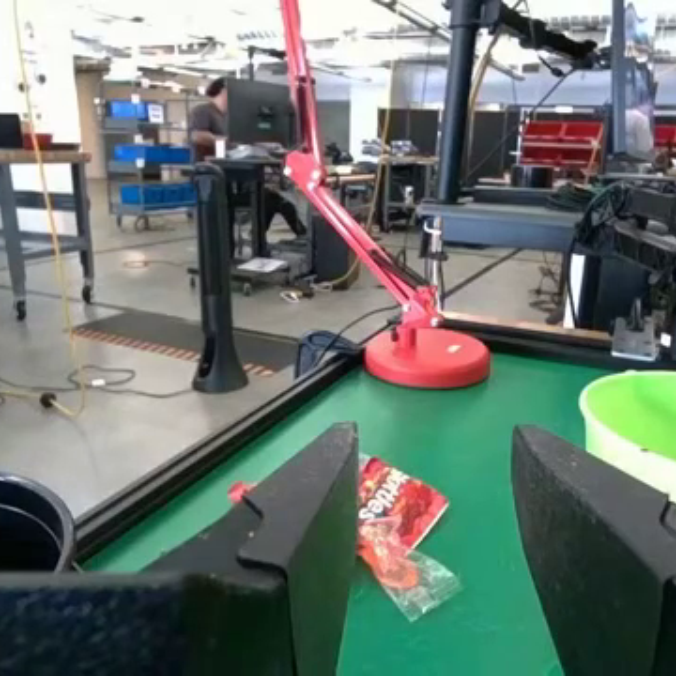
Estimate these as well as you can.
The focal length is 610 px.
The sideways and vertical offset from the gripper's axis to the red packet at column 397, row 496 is 0.1 inches to the left and 7.1 inches down.
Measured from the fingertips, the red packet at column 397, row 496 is 12.3 inches away.
